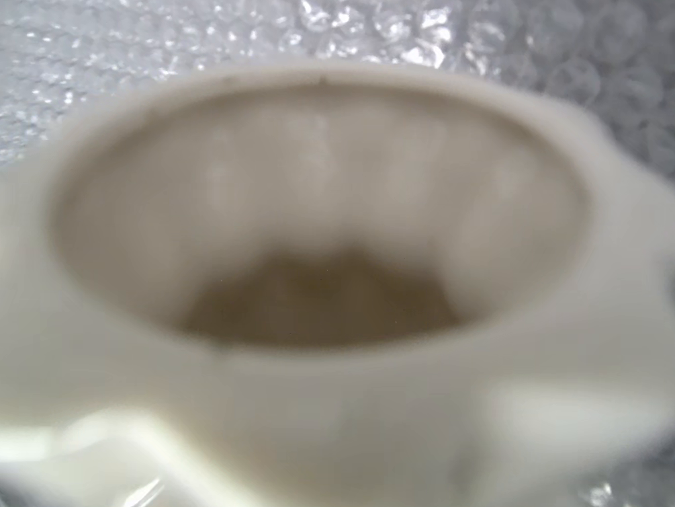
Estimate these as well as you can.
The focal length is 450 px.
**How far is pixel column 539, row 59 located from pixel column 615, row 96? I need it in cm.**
1.4 cm

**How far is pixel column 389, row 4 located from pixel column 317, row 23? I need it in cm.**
1.8 cm

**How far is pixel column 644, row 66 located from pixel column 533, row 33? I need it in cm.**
1.9 cm

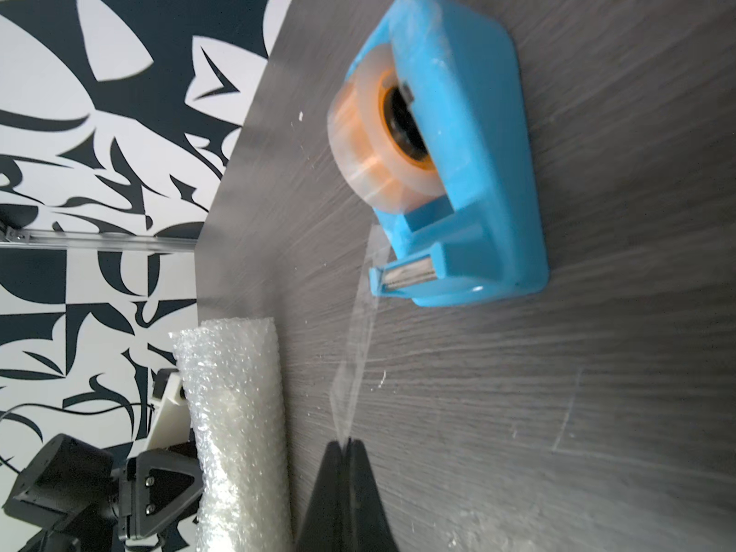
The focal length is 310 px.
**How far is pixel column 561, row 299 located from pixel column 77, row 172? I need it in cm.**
75.4 cm

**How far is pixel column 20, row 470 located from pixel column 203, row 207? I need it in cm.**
66.7 cm

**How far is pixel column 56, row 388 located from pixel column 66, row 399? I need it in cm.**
3.2 cm

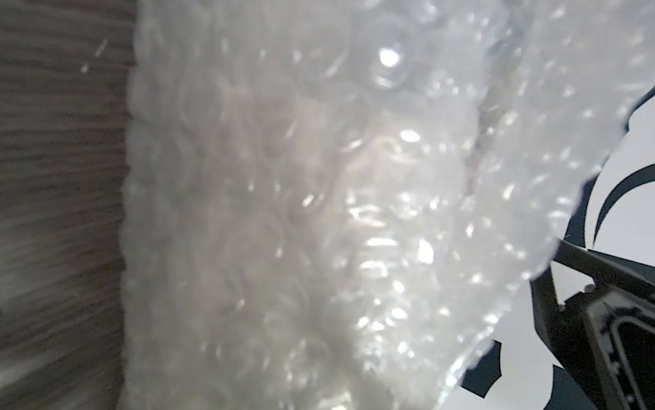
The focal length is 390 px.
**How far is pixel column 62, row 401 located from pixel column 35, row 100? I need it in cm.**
6.9 cm

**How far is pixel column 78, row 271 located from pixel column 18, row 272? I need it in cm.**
1.3 cm

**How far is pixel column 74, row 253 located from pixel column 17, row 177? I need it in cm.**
2.2 cm

